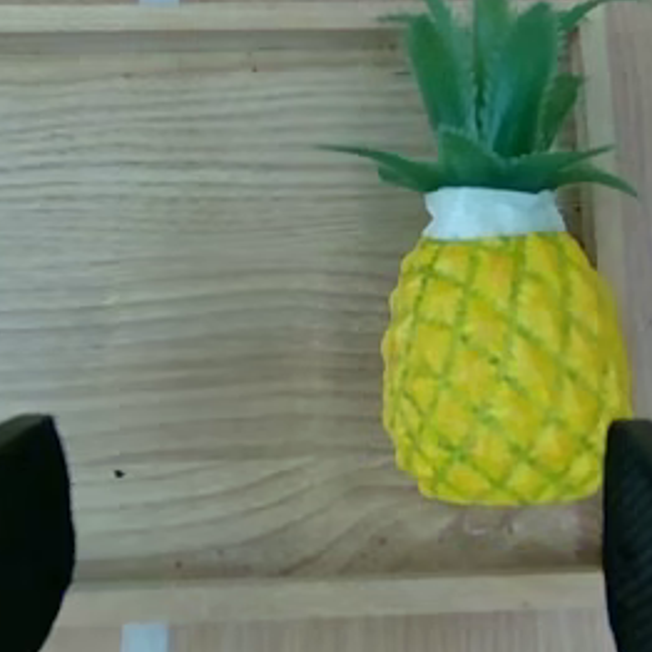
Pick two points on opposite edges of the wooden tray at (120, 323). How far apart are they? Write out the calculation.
Real size ≈ 15.8 cm
Edge pixels: (118, 9), (122, 621)
Size in the image = √((122 − 118)² + (621 − 9)²) = 612 px
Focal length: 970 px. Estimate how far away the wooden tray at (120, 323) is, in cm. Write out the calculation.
Distance from the camera = focal length × real size ÷ size in the image = 970 × 15.8 ÷ 612 = 25.0 cm
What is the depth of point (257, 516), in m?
0.250
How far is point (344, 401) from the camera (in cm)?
25.7
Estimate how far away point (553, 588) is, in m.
0.234
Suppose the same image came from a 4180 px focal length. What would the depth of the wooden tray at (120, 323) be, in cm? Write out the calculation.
Distance from the camera = focal length × real size ÷ size in the image = 4180 × 15.8 ÷ 612 = 107.9 cm
